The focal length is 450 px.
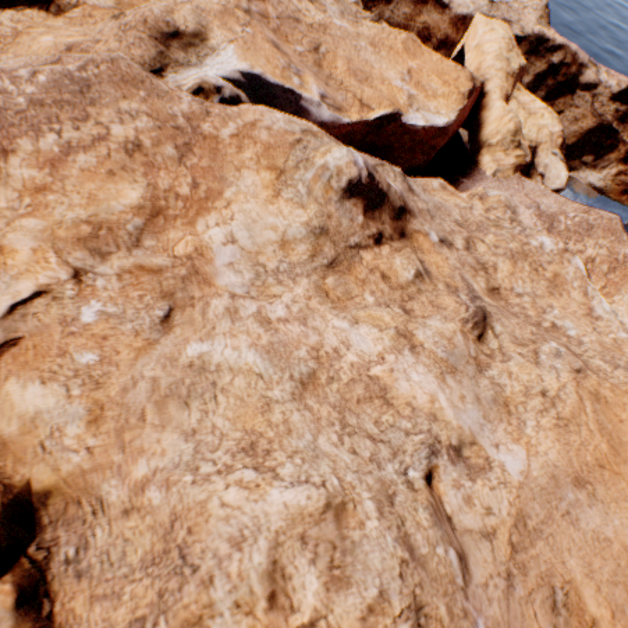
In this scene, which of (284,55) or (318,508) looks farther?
(284,55)

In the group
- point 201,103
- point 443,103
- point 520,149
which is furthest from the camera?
point 520,149

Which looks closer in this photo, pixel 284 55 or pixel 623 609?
pixel 623 609

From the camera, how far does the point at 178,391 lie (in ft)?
48.1

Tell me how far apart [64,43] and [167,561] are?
24462 millimetres

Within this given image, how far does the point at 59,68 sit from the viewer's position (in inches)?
789

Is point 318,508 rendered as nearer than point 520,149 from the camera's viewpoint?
Yes

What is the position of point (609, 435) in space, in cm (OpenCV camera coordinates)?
(1203, 493, 1674)

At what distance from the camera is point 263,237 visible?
19884mm

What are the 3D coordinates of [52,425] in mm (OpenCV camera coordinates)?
(-7322, 3214, 12972)

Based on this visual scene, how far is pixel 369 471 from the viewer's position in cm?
1314

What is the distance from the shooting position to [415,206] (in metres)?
24.9

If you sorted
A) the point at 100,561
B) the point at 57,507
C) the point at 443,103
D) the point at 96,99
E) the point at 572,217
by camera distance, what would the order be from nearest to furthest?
the point at 100,561 < the point at 57,507 < the point at 96,99 < the point at 572,217 < the point at 443,103

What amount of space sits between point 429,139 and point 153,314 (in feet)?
87.3

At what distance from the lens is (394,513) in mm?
12109

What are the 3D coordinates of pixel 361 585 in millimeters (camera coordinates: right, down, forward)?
(1213, 6914, 10576)

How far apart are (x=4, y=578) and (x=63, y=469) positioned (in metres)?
2.75

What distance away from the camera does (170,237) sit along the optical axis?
18.5 meters

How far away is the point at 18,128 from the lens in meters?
18.1

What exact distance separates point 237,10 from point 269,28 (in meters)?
4.59

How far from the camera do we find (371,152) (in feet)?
114

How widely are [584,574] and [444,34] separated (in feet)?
170

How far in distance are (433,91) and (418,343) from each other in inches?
1062
